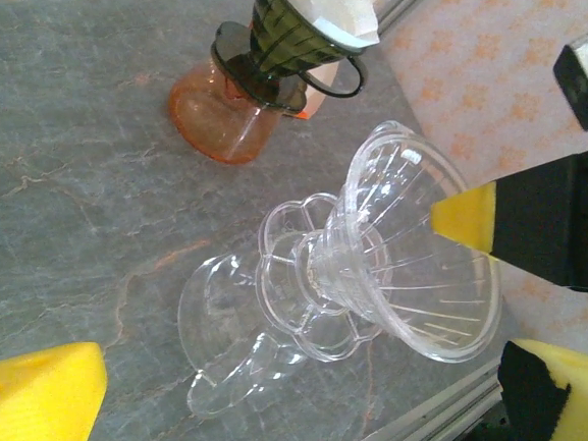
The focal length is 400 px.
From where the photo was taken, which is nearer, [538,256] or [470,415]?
[538,256]

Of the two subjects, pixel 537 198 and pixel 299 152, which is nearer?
pixel 537 198

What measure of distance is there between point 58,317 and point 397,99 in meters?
0.689

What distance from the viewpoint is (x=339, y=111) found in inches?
23.26

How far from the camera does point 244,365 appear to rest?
0.308 meters

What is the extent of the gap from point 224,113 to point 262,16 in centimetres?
8.5

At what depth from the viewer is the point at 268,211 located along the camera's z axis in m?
0.401

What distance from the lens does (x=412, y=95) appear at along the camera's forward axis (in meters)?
0.851

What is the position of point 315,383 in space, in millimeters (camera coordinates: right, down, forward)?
(18, 139, 343)

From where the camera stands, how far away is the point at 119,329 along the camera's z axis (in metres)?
0.263

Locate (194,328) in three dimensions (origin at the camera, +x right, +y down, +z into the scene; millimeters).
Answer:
(-73, 79, 296)

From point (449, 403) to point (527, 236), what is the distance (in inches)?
13.29

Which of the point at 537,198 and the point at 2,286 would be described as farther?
the point at 2,286

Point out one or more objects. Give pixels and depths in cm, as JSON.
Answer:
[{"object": "dark green dripper", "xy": [291, 30], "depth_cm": 27.1}]

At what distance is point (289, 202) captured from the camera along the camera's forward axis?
16.30 inches

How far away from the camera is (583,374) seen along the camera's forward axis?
72 mm

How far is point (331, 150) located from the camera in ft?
1.732

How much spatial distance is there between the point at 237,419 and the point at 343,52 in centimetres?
27.2
